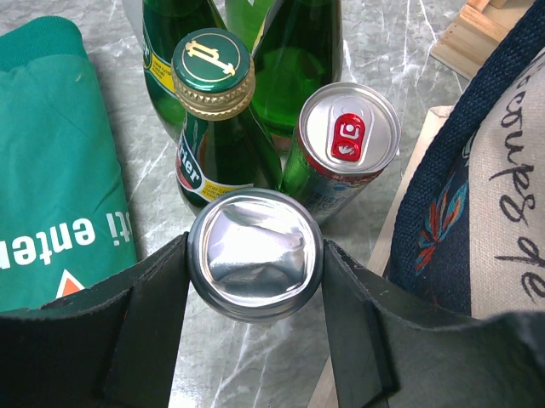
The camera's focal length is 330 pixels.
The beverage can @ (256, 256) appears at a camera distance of 12.9 centimetres.
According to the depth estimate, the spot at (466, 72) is 33.2 centimetres from the camera.
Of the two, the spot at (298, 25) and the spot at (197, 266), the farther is the spot at (298, 25).
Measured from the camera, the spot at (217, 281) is 12.8 centimetres away.
